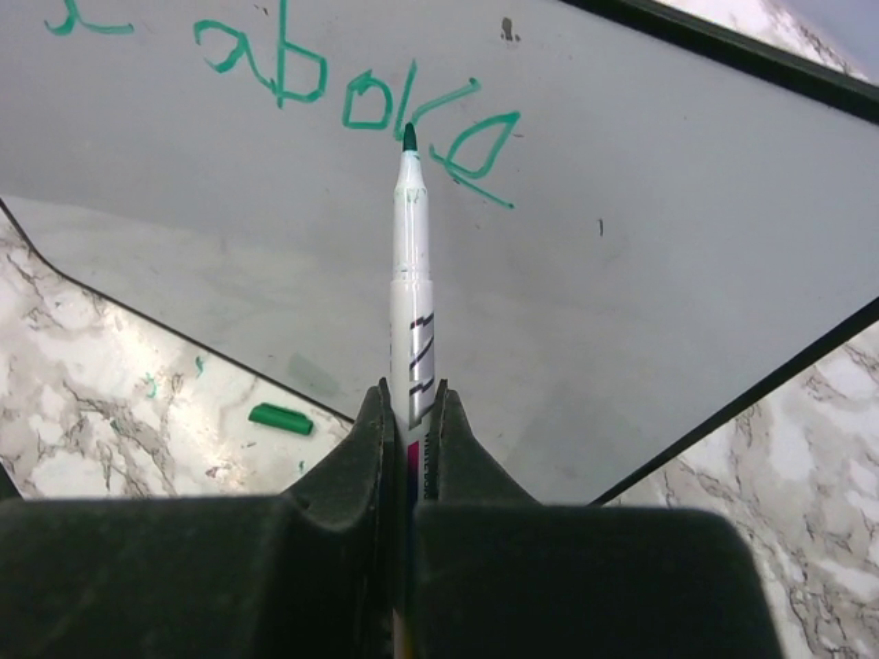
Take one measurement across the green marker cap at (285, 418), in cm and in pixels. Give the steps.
Real size: about 4.3 cm
Edges: (251, 410), (313, 426)
Apparent size = sqrt((313 - 251)^2 + (426 - 410)^2) = 64 px
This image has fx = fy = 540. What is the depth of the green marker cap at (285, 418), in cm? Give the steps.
Distance from the camera = focal length * real size / apparent size = 540 * 4.3 / 64 = 36.3 cm
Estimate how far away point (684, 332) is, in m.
0.187
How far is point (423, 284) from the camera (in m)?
0.122
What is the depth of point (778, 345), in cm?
17.4
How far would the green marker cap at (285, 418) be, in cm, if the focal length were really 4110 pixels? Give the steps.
Distance from the camera = focal length * real size / apparent size = 4110 * 4.3 / 64 = 276.1 cm
